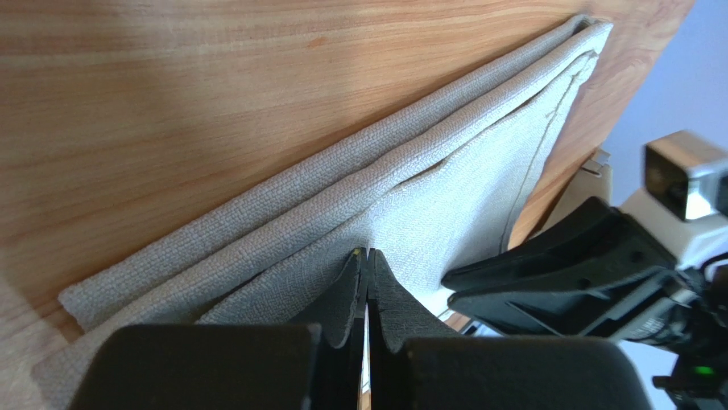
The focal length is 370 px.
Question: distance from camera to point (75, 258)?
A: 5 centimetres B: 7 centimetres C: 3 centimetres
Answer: B: 7 centimetres

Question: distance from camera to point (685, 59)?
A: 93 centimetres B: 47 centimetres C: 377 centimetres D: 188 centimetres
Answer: B: 47 centimetres

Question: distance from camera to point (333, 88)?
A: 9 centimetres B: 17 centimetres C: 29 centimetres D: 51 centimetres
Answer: A: 9 centimetres

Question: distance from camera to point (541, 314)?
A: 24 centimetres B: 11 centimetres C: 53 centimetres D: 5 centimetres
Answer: A: 24 centimetres

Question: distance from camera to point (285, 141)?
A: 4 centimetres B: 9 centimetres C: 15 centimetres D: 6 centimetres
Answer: B: 9 centimetres

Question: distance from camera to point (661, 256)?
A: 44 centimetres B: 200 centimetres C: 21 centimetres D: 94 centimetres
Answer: C: 21 centimetres

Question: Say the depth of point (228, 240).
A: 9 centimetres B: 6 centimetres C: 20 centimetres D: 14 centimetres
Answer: A: 9 centimetres

